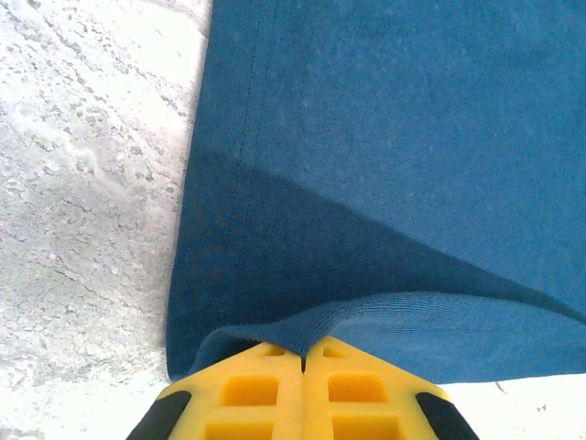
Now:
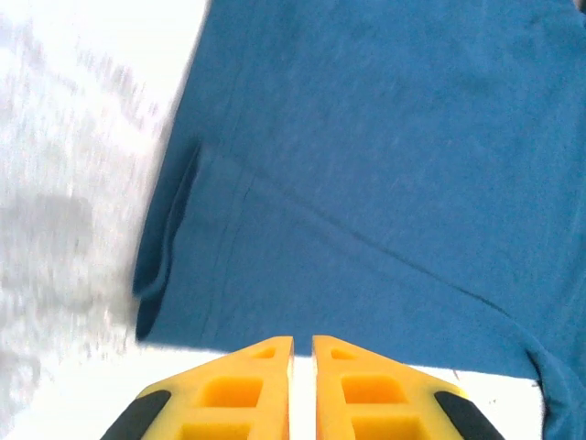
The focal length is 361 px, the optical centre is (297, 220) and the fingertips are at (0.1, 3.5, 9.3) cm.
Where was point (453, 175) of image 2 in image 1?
[501, 171]
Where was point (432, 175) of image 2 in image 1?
[476, 177]
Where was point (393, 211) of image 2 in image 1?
[433, 227]
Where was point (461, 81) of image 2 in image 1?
[505, 60]
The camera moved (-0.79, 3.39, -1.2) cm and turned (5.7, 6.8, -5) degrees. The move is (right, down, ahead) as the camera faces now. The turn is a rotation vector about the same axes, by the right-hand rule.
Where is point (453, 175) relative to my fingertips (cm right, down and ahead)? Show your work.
Match in image 1: (501, 171)
Lens distortion: small
With the camera's turn undone = (501, 171) rotated by (-5.7, -6.8, 5) degrees = (449, 224)
Parallax in y = 224 - 175 = 49 px
Pixels from centre = 224 - 220 = 4 px
Depth = (focal length * move down - pixels from centre * move ahead) / parallax = (361 * 3.39 - 4 * (-1.2)) / 49 = (1223.79 - (-4.8)) / 49 = 1228.59 / 49 = 25.1 cm
Right of the camera = (x - centre x) * depth / focal length = (453 - 297) * 25.1 / 361 = 10.8 cm
Down from the camera = (y - centre y) * depth / focal length = (175 - 220) * 25.1 / 361 = -3.1 cm
From the fingertips = (right, down, depth) - fingertips = (10.8, -3.1, 25.1) - (0.1, 3.5, 9.3) = (10.7, -6.6, 15.8) cm
Between the fingers? no
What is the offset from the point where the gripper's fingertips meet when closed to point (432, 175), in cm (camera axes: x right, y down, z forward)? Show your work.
Match in image 1: (476, 177)
Lens distortion: small
With the camera's turn undone = (476, 177) rotated by (-5.7, -6.8, 5) degrees = (426, 227)
Parallax in y = 227 - 175 = 52 px
Pixels from centre = 227 - 220 = 7 px
Depth = (focal length * move down - pixels from centre * move ahead) / parallax = (361 * 3.39 - 7 * (-1.2)) / 52 = (1223.79 - (-8.4)) / 52 = 1232.19 / 52 = 23.7 cm
Right of the camera = (x - centre x) * depth / focal length = (432 - 297) * 23.7 / 361 = 8.9 cm
Down from the camera = (y - centre y) * depth / focal length = (175 - 220) * 23.7 / 361 = -3.0 cm
From the fingertips = (right, down, depth) - fingertips = (8.9, -3.0, 23.7) - (0.1, 3.5, 9.3) = (8.8, -6.5, 14.4) cm
Between the fingers? no
